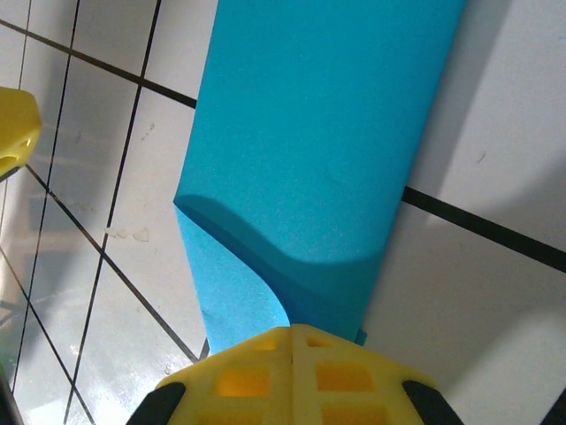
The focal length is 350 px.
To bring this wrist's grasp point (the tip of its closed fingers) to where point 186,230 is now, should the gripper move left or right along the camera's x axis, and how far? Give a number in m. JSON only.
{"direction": "left", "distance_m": 0.043}

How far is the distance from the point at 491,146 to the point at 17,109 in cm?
16.7

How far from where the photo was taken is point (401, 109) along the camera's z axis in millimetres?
93

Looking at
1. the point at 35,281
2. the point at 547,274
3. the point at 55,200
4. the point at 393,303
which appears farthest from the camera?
the point at 35,281

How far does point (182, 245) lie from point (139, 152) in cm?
5.9

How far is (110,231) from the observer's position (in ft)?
0.651

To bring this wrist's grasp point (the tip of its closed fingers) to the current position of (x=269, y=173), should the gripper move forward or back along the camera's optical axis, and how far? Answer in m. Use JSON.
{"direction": "forward", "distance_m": 0.028}

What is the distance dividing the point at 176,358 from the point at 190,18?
152 millimetres

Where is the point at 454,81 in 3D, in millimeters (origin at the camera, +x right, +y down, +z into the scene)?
(43, -33, 86)

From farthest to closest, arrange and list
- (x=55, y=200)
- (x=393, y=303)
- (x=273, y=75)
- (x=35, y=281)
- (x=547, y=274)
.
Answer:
1. (x=35, y=281)
2. (x=55, y=200)
3. (x=273, y=75)
4. (x=393, y=303)
5. (x=547, y=274)

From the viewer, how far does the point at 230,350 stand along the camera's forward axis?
0.077 metres

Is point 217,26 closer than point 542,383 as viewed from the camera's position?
No

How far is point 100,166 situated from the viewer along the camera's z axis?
206 mm

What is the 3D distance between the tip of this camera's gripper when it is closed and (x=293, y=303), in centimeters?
2.1

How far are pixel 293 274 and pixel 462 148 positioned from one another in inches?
2.41

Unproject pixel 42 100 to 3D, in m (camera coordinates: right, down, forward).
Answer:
(-0.187, -0.090, 0.269)

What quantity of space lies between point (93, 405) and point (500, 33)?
0.265 m

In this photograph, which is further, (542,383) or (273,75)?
(273,75)

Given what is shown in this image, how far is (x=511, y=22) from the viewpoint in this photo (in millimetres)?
79

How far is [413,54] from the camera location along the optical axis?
0.297 feet

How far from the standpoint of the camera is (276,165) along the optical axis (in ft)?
0.392

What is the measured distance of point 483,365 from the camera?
8.3 cm

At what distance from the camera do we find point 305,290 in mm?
111

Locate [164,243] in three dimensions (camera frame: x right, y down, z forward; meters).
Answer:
(-0.056, 0.013, 0.165)

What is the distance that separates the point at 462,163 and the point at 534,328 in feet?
0.132

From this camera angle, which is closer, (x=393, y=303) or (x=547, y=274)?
(x=547, y=274)

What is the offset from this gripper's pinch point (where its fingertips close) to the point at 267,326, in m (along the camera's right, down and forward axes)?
(-0.007, 0.003, 0.027)
